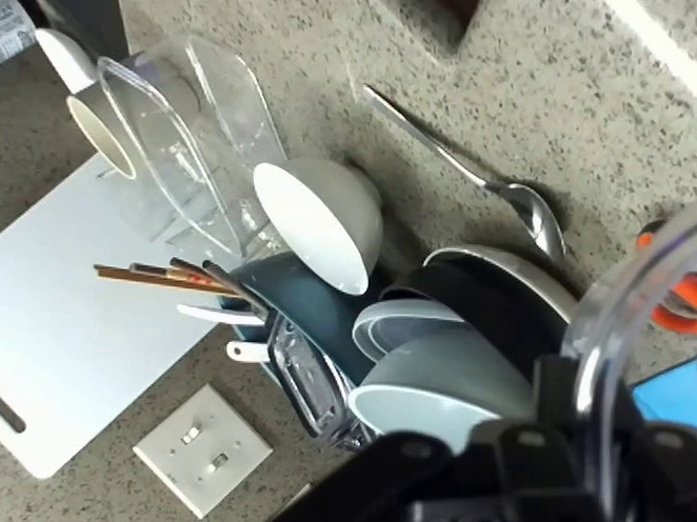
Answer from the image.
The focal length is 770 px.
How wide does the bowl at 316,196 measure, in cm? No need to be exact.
10cm

